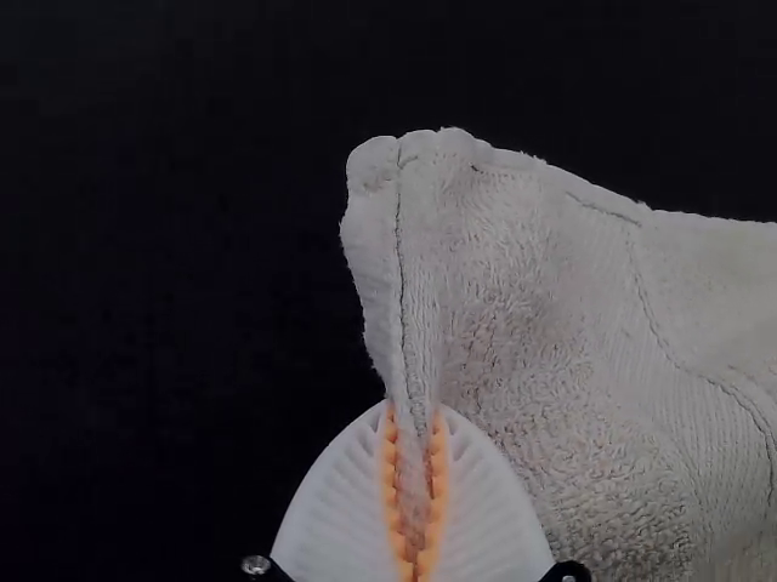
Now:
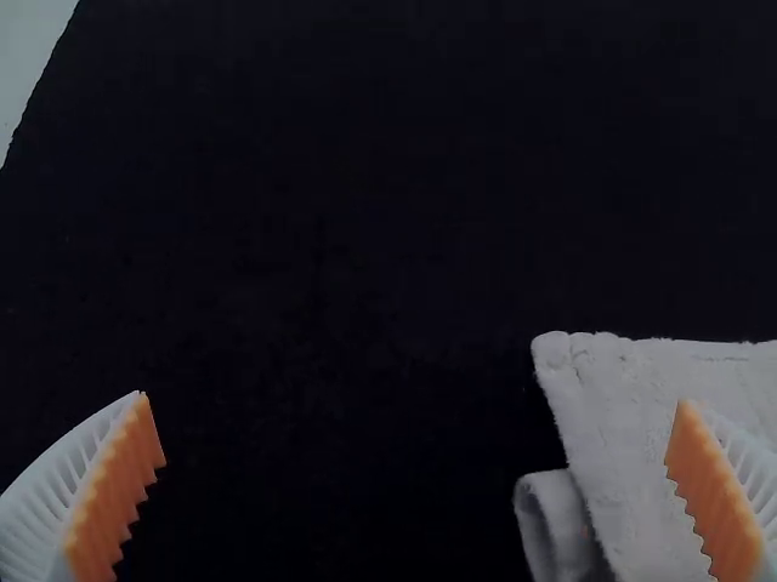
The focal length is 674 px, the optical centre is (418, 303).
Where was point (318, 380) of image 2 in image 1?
[169, 500]
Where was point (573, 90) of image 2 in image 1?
[458, 55]
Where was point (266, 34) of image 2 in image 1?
[105, 55]
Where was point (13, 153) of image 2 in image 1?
out of view
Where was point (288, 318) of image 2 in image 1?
[131, 427]
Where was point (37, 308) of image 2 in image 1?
out of view
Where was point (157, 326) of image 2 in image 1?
[11, 451]
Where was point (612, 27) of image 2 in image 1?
out of view
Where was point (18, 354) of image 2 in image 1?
out of view
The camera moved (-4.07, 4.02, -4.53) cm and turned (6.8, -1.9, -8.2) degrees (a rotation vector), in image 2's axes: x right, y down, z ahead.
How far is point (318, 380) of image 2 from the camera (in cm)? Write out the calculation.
In image 1: (169, 500)
Lens distortion: too large to triangulate
Depth ≈ 20.8 cm
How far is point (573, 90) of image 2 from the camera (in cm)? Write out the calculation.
In image 1: (458, 55)
Lens distortion: too large to triangulate
Depth ≈ 31.7 cm
